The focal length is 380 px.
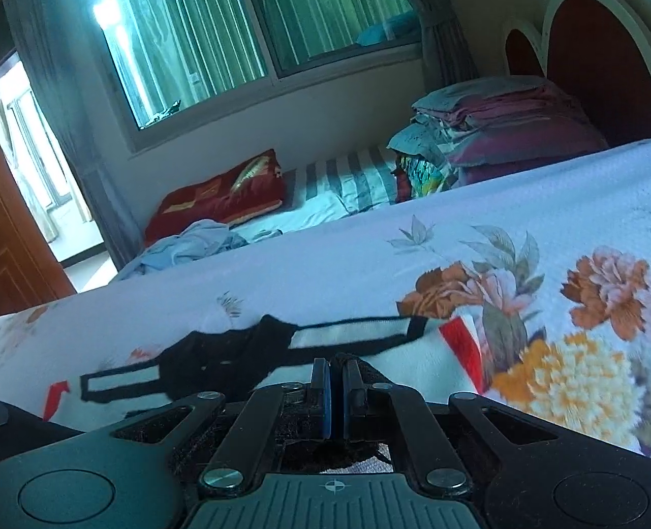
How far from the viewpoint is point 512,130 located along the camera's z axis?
31.49 inches

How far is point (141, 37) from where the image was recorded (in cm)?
253.4

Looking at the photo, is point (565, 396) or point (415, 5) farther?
point (415, 5)

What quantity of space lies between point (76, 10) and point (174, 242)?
1.632 m

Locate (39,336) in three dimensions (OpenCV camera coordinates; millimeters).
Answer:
(-525, 127, 537)

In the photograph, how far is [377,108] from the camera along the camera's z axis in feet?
5.568

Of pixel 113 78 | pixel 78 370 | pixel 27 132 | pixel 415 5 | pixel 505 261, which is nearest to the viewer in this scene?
pixel 505 261

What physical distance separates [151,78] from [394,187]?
2.669 m

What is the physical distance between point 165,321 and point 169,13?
10.306 feet

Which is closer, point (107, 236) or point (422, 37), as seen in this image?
point (422, 37)

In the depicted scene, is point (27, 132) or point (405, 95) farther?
point (27, 132)

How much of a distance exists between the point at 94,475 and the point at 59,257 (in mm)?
4380

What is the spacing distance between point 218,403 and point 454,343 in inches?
8.88

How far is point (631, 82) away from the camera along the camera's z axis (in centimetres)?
73.4

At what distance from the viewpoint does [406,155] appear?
121.4cm

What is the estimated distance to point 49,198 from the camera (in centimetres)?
344.8

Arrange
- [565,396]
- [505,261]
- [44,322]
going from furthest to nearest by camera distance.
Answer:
[44,322] → [505,261] → [565,396]

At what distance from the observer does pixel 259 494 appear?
52 mm

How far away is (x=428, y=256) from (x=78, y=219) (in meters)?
4.177

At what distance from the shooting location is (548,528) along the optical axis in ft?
0.124

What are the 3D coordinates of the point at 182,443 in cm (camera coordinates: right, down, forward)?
(-2.9, 3.5, 6.5)

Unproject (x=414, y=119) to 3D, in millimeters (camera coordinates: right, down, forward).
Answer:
(318, -526, 1271)

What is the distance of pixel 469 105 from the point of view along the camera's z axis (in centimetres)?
88.8
